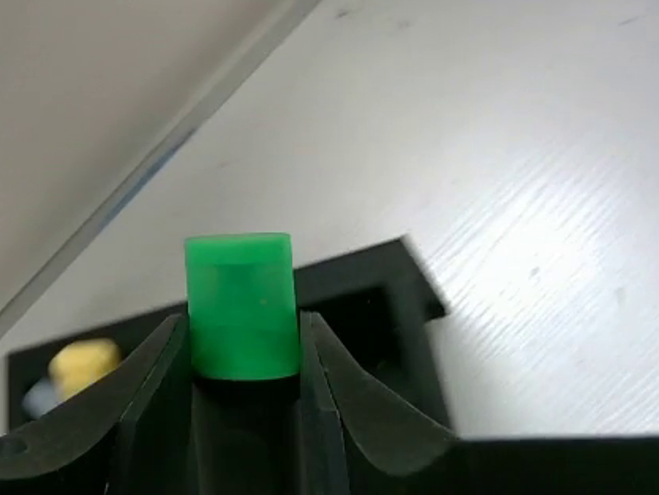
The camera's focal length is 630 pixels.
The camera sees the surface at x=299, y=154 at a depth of 404mm.
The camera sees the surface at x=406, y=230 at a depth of 368mm.
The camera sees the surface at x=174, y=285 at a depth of 404mm.
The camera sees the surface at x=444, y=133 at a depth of 378mm.
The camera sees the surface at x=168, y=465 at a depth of 96mm.
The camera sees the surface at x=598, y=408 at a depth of 315mm.
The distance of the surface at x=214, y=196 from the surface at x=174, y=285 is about 65mm.
